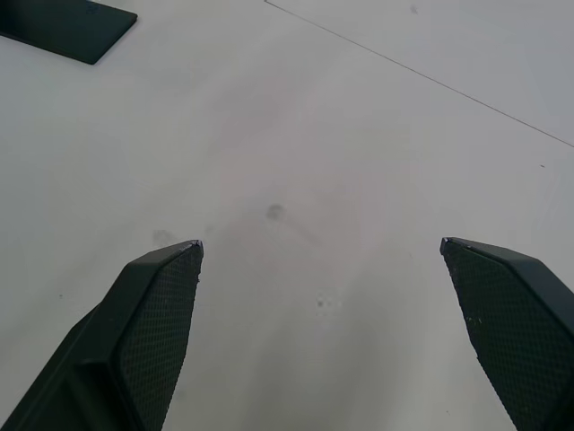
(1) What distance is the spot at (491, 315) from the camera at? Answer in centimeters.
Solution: ~8 cm.
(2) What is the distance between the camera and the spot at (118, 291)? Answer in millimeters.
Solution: ~68 mm.
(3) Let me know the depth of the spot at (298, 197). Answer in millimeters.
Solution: ~188 mm.
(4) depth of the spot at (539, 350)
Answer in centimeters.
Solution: ~6 cm.
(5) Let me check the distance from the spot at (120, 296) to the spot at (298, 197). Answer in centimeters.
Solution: ~13 cm.
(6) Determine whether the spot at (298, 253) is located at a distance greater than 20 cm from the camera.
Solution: Nope.
